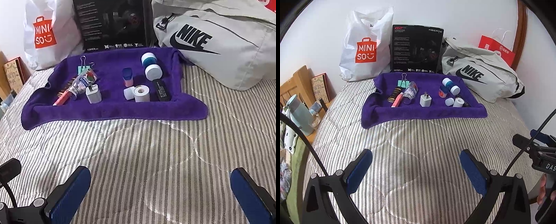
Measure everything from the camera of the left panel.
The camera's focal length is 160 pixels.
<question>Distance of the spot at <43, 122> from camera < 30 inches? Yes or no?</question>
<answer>yes</answer>
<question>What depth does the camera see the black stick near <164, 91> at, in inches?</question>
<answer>12.4 inches</answer>
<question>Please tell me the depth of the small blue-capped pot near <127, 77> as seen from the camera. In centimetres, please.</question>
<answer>33.3 centimetres</answer>
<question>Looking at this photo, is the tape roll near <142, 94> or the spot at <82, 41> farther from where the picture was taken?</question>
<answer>the spot at <82, 41></answer>
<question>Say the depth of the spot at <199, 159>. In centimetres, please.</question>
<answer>22.9 centimetres</answer>
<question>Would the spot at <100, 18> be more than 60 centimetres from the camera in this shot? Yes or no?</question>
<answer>no</answer>
